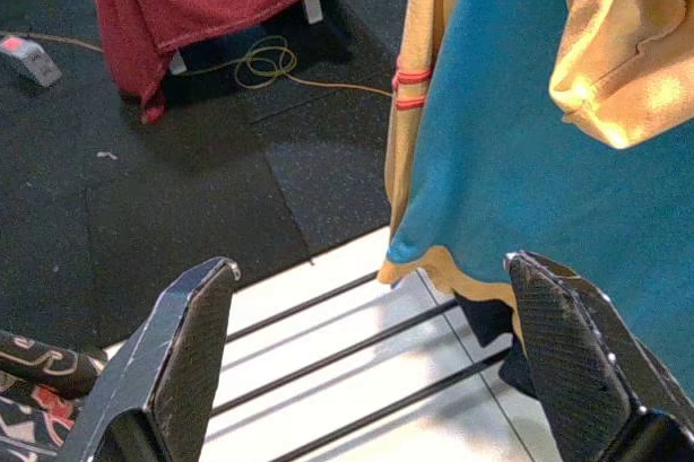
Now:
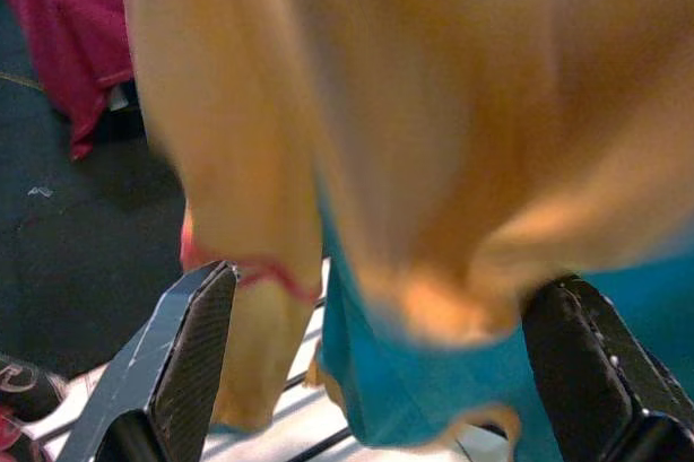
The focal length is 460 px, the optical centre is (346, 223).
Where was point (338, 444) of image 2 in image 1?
[388, 411]
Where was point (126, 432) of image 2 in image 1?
on the gripper
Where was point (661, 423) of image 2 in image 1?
on the gripper
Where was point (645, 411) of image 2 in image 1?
on the gripper
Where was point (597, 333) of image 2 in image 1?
on the gripper
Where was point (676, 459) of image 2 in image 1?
on the gripper
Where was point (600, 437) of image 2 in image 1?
on the gripper
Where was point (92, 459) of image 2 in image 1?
on the gripper
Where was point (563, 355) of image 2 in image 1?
on the gripper
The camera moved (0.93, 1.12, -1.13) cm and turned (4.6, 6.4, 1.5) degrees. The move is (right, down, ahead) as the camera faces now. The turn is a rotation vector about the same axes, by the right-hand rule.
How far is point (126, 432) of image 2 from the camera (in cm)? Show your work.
Match in image 1: it moves with the camera, so can't triangulate
Depth by eye ≈ 6.4 cm
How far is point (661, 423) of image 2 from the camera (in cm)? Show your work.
Match in image 1: it moves with the camera, so can't triangulate
Depth by eye ≈ 6.4 cm
